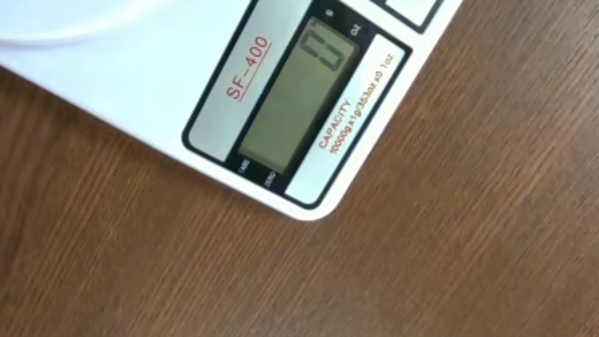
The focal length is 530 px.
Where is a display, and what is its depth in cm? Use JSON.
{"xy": [321, 55], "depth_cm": 17.9}
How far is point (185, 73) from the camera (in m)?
0.17
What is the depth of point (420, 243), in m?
0.22
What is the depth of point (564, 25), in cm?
19.8
